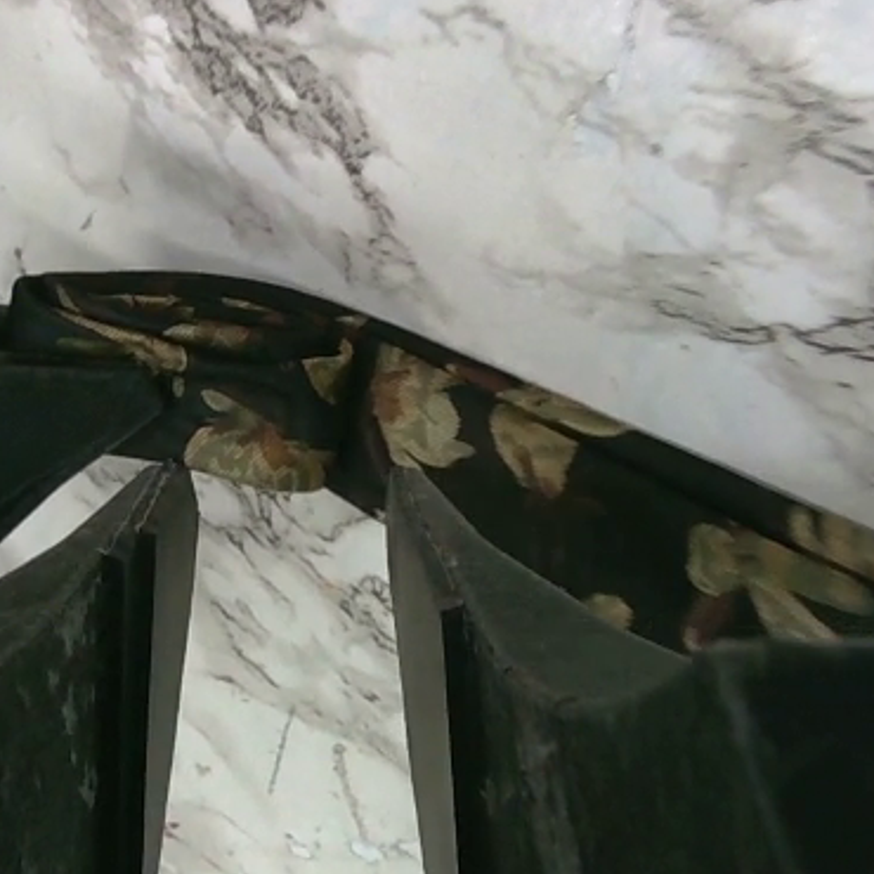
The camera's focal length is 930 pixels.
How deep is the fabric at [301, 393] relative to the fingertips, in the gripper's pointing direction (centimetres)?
approx. 4.2 cm
